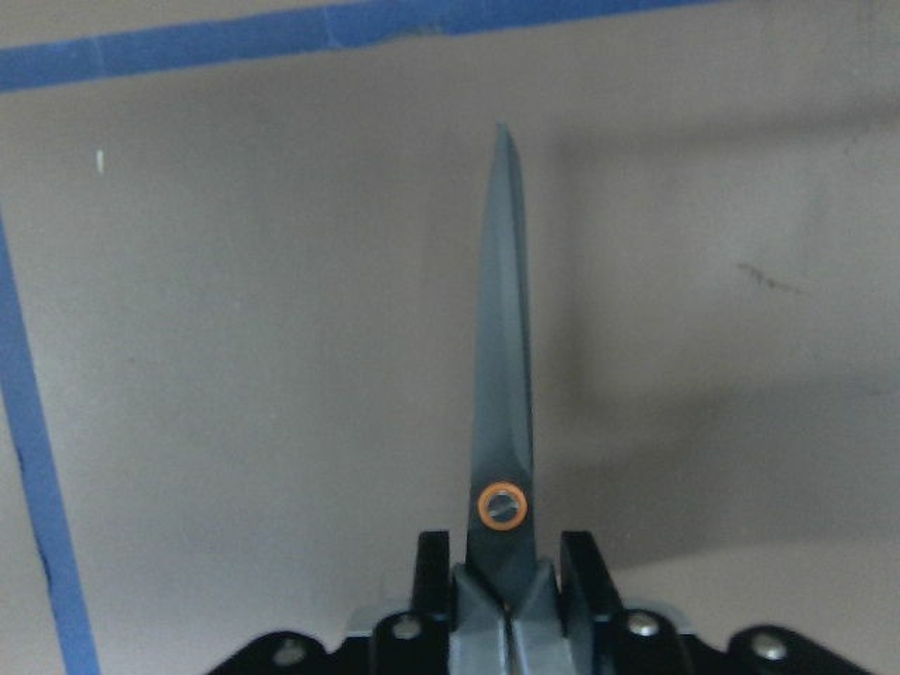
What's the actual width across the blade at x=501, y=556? It's about 0.012 m across.
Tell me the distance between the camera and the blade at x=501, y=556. Somewhere near 0.143 m.
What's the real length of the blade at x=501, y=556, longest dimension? Maybe 0.107 m.
